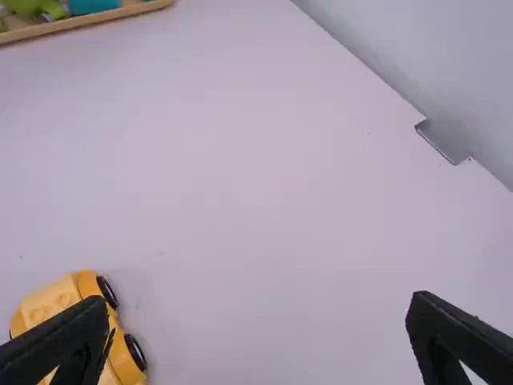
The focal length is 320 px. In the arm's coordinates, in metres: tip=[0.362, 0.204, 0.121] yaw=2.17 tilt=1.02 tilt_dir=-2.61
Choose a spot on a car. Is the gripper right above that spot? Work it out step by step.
Car: pixel (125, 368)
Spot straight below the gripper: (234, 358)
Offset right in the image ≈ -0.069 m
Offset up in the image ≈ -0.009 m
Image right, in the arm's axes = (cos(yaw), sin(yaw)) = (cos(2.17), sin(2.17)) = (-0.564, 0.826)
Image up, in the arm's axes = (-sin(yaw), cos(yaw)) = (-0.826, -0.564)
Move = offset right × image right + offset up × image up = -0.069 × (-0.564, 0.826) + (-0.009) × (-0.826, -0.564) = (0.046, -0.052) m
Goal = tip + move = (0.362, 0.204) + (0.046, -0.052) = (0.408, 0.152) m
Length of the move = √(0.046² + (-0.052)²) = 0.069 m
Lined up (within 0.02 m)? 0.069 ≥ 0.02, so no
